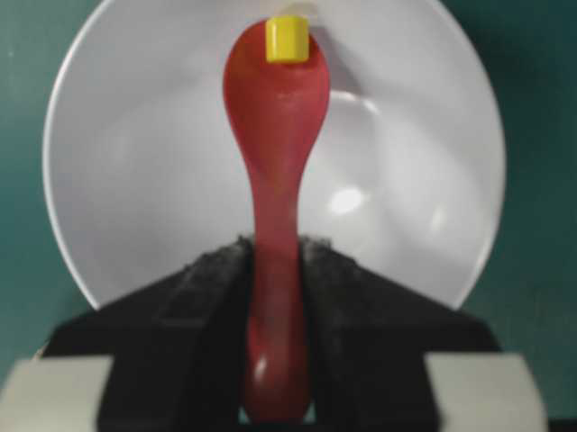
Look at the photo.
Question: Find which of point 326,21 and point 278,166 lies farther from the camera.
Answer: point 326,21

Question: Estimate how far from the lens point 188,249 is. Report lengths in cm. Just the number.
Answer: 24.1

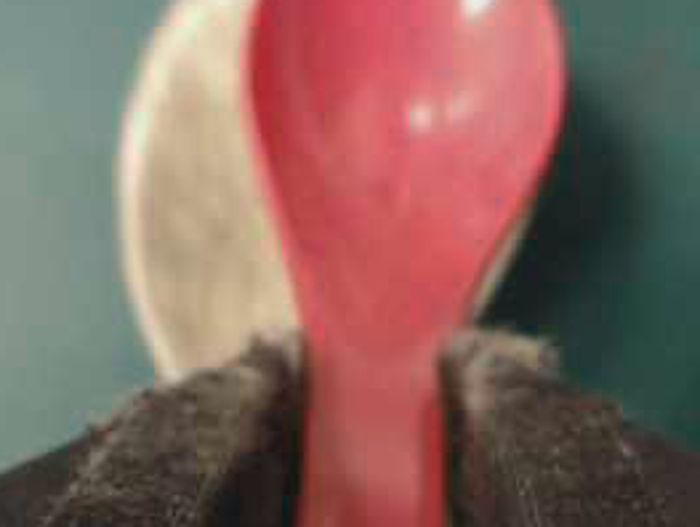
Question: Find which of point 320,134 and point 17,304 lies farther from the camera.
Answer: point 17,304

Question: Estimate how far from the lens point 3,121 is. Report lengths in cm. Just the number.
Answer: 29.9

